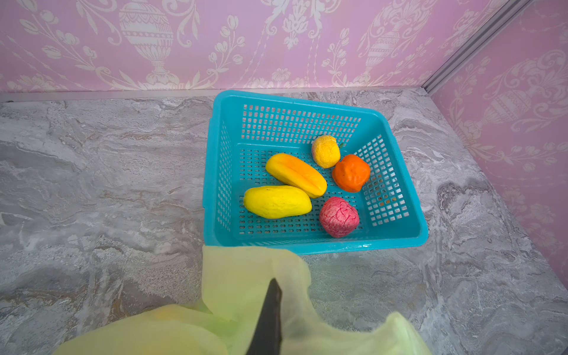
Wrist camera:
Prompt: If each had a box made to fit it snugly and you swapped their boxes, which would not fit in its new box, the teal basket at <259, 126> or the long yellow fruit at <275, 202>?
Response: the teal basket

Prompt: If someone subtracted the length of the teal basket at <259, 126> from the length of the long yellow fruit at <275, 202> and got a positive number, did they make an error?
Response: yes

